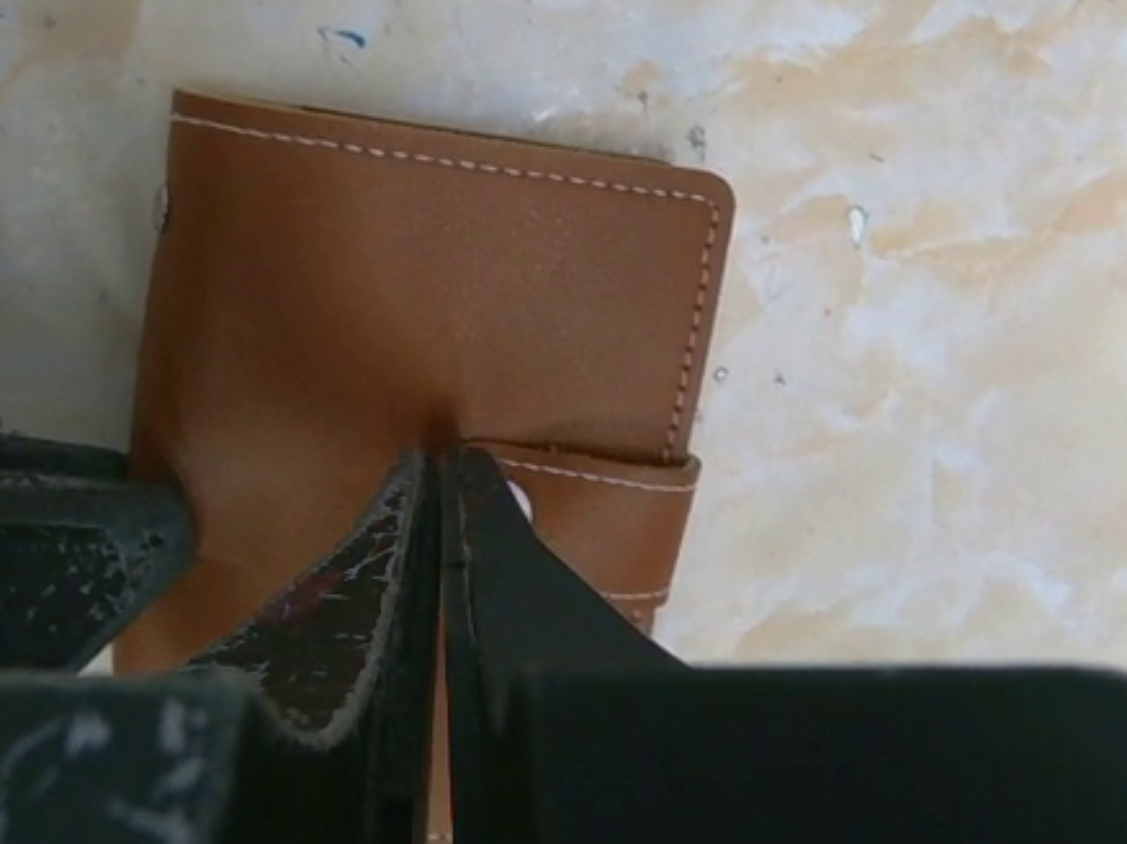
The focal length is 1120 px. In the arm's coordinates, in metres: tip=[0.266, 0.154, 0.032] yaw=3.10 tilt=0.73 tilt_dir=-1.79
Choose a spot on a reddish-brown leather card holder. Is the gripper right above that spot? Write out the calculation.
Reddish-brown leather card holder: pixel (433, 286)
Going straight down, the gripper lands at: (435, 441)
Offset right in the image ≈ 0.000 m
Offset up in the image ≈ 0.023 m
Image right, in the arm's axes = (cos(yaw), sin(yaw)) = (cos(3.10), sin(3.10)) = (-0.999, 0.042)
Image up, in the arm's axes = (-sin(yaw), cos(yaw)) = (-0.042, -0.999)
Move = offset right × image right + offset up × image up = 0.000 × (-0.999, 0.042) + 0.023 × (-0.042, -0.999) = (-0.001, -0.023) m
Target = tip + move = (0.266, 0.154) + (-0.001, -0.023) = (0.265, 0.131) m
Length of the move = √((-0.001)² + (-0.023)²) = 0.023 m
Lined up (within 0.02 m)? 0.023 ≥ 0.02, so no
